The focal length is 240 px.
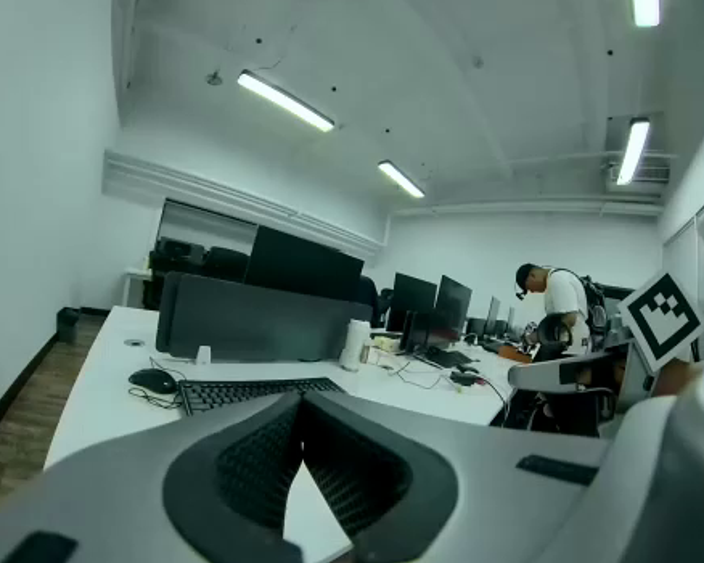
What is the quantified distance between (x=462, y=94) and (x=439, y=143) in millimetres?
1018

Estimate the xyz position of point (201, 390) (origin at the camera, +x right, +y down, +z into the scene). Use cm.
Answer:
(-33.2, 25.7, 46.0)

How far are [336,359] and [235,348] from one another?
0.47 m

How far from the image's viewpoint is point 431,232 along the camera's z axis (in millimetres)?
4764

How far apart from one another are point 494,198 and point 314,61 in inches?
142.06

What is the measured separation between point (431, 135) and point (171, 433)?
4.15 meters

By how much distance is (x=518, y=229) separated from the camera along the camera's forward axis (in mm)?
3826

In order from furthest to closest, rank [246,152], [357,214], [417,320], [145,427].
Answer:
1. [357,214]
2. [246,152]
3. [417,320]
4. [145,427]

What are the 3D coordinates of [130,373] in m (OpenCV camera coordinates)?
(-0.500, 0.228, 0.399)

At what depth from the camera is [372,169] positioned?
429.8cm

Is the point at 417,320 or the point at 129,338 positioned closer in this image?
the point at 129,338

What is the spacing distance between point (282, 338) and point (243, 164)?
10.983ft

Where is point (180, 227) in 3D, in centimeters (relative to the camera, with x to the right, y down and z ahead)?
(-244.9, -79.4, 290.0)

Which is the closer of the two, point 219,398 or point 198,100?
point 219,398

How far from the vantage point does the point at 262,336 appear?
754 mm

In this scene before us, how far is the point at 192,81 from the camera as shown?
7.065 feet

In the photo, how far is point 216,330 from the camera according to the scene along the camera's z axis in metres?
0.64

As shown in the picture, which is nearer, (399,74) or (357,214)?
(399,74)

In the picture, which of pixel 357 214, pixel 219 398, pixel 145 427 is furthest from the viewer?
pixel 357 214

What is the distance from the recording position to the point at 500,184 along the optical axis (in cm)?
403.3

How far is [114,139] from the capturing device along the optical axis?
6.135ft

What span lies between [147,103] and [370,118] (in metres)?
3.17

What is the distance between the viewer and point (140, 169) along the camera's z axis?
216.5 cm
